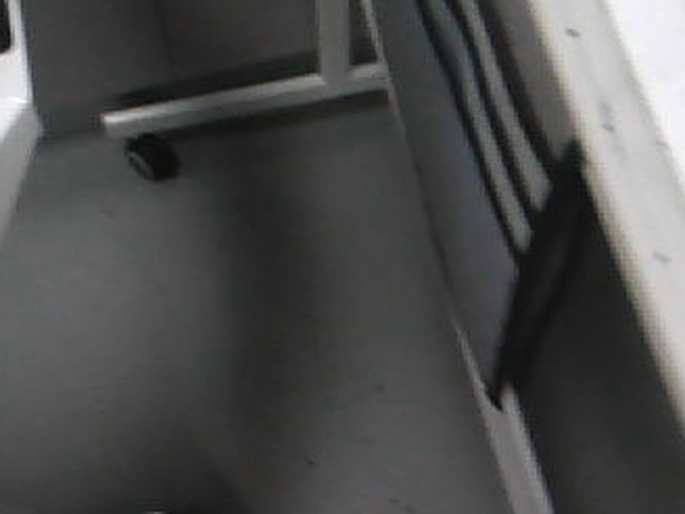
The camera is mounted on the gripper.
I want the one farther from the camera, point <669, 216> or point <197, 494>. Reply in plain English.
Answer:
Probably point <197, 494>.
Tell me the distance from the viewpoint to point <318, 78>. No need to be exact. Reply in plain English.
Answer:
126 cm, roughly.
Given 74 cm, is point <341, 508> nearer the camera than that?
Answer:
No.
